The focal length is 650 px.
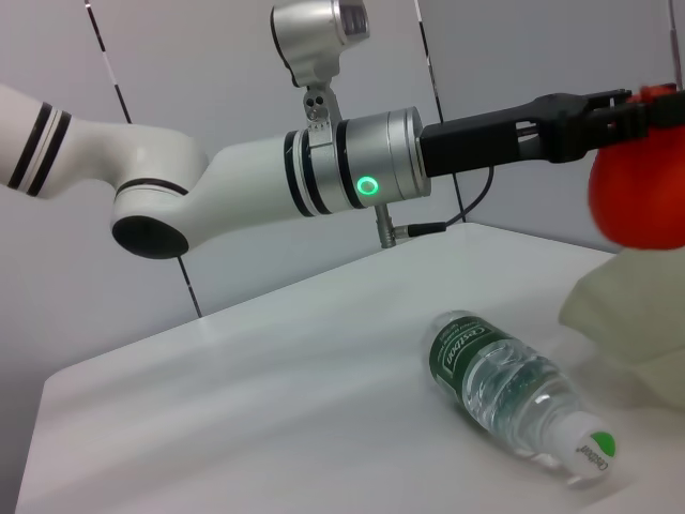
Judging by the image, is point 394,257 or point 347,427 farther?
point 394,257

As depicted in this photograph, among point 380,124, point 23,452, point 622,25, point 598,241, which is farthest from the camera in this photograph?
point 23,452

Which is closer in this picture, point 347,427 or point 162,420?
point 347,427

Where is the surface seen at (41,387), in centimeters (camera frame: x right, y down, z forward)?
(-37.4, 15.6, 79.3)

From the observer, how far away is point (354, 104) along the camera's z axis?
2.809 ft

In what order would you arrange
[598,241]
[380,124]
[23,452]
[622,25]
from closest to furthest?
[380,124] → [622,25] → [598,241] → [23,452]

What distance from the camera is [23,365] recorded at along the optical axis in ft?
2.569

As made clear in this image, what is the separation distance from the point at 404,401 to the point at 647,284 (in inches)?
8.02

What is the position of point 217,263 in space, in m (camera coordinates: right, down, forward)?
(-0.172, 0.007, 0.845)

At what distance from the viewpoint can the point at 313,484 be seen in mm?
430

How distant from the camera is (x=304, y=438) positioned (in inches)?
19.21

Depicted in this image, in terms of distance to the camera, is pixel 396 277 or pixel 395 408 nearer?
pixel 395 408

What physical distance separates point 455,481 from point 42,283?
1.902ft

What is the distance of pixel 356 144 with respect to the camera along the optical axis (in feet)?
1.299

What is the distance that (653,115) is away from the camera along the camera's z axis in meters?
0.345

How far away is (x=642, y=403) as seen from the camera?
42.3 cm

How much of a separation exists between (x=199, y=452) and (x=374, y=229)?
1.515 ft

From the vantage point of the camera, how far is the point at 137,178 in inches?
17.07

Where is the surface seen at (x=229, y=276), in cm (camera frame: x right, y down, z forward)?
(-15.8, 2.4, 85.2)

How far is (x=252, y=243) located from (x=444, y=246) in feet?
0.833

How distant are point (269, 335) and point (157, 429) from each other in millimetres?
177

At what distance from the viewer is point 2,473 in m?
0.799

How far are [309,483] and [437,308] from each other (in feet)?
0.892
